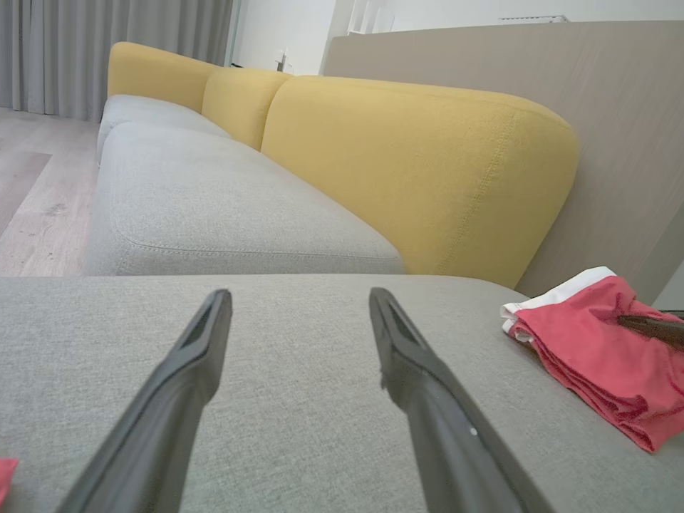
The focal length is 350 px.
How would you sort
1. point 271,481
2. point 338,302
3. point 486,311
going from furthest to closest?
point 486,311, point 338,302, point 271,481

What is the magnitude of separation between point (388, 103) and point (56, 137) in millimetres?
2223

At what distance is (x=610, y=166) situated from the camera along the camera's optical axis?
2.606 feet

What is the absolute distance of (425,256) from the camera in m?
0.758

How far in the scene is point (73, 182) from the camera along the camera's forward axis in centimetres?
139.7

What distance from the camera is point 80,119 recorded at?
8.685 ft

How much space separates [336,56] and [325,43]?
0.403ft

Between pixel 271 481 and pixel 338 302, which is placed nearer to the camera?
pixel 271 481

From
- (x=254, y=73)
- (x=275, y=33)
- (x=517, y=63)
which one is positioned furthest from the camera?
(x=275, y=33)

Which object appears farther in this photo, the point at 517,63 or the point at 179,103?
the point at 179,103

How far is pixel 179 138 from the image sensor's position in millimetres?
1038

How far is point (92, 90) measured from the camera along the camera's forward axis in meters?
2.652

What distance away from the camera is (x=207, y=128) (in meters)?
1.570

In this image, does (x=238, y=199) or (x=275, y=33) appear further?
(x=275, y=33)

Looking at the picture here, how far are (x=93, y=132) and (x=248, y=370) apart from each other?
9.634 ft

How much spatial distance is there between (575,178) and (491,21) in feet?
2.713

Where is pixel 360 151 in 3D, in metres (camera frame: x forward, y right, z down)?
(0.954, 0.046, -0.279)

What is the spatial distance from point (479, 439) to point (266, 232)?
0.529m

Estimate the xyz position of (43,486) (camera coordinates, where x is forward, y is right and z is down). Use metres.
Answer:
(0.120, -0.121, 0.094)

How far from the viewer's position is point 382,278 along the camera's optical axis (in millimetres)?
484

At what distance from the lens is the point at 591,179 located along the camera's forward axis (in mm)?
820

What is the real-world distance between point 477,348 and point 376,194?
588 mm

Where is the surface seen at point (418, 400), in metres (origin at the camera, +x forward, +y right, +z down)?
(0.076, 0.016, 0.031)
